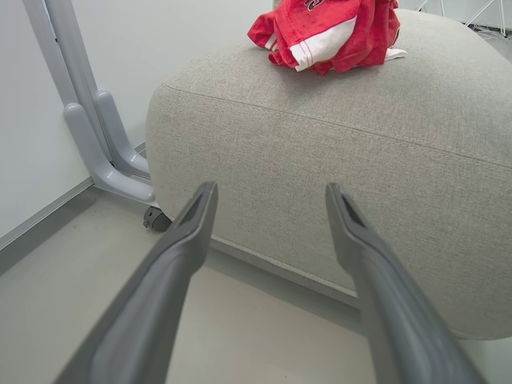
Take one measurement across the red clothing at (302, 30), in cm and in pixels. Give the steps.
Actual span ≈ 18.1 cm
Edge pixels: (249, 30), (397, 30)
Apparent span = 397 − 249 = 148 px
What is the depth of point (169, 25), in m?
0.638
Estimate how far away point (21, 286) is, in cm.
43.3
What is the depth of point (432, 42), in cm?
41.8
